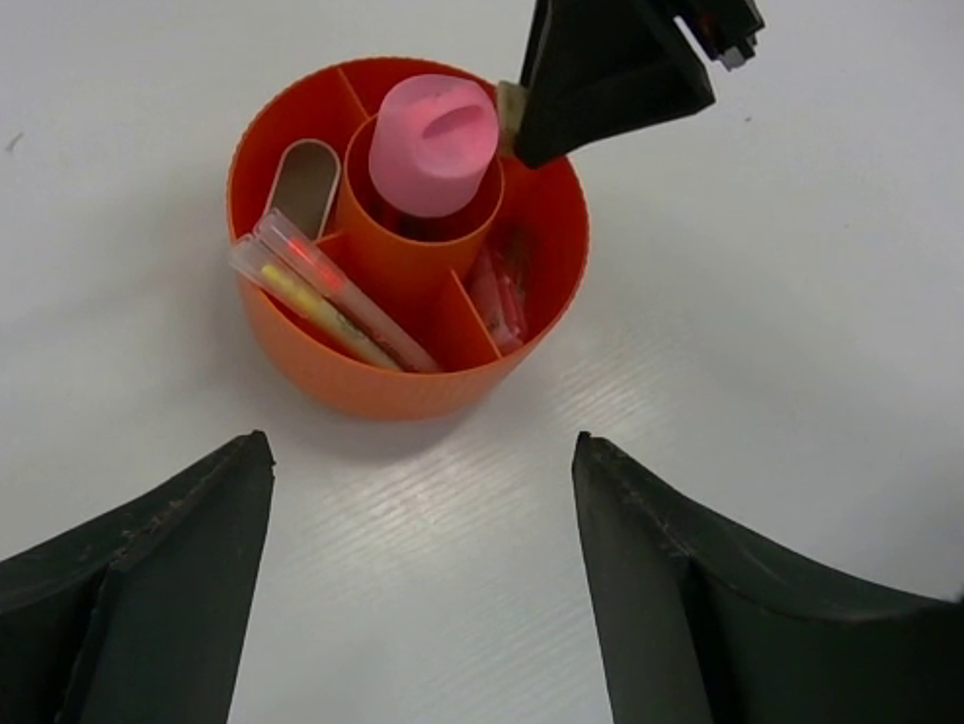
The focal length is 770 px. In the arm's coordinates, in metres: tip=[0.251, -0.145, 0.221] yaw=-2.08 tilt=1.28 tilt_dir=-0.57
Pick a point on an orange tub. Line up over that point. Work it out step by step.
Orange tub: pixel (414, 278)
Where the gripper would land: (344, 586)
Gap right in the image ≈ 0.017 m
Gap up in the image ≈ 0.108 m
Image right, in the arm's axes = (cos(yaw), sin(yaw)) = (cos(-2.08), sin(-2.08)) = (-0.487, -0.873)
Image up, in the arm's axes = (-sin(yaw), cos(yaw)) = (0.873, -0.487)
Move = gap right × image right + gap up × image up = 0.017 × (-0.487, -0.873) + 0.108 × (0.873, -0.487) = (0.086, -0.067) m
Goal = tip + move = (0.251, -0.145) + (0.086, -0.067) = (0.337, -0.212) m
Distance to move = √(0.086² + (-0.067)²) = 0.109 m
Lined up before the move (within 0.02 m)? 0.109 ≥ 0.02, so no
